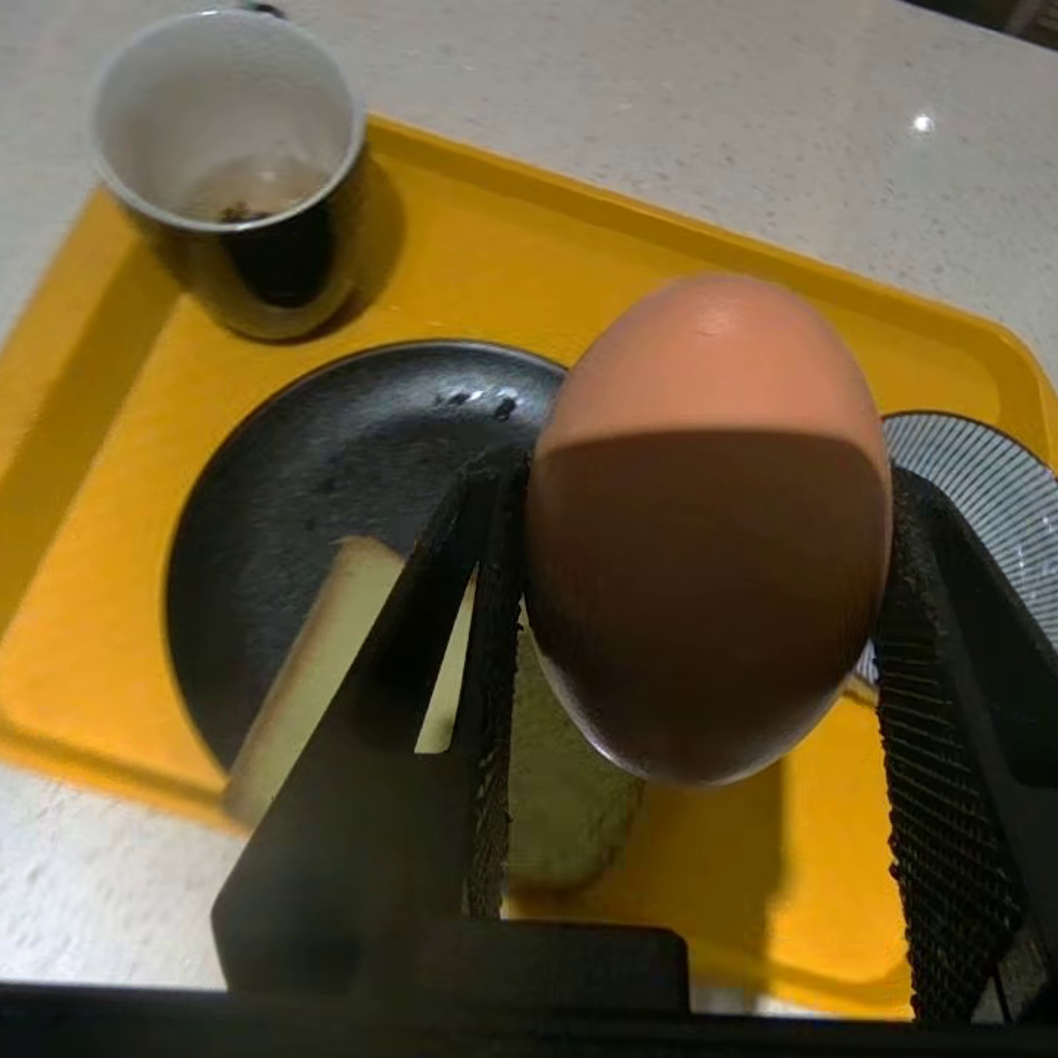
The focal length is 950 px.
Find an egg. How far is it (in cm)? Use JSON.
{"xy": [709, 516], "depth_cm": 10.2}
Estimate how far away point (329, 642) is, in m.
0.32
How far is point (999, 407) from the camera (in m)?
0.40
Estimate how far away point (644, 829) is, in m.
0.34
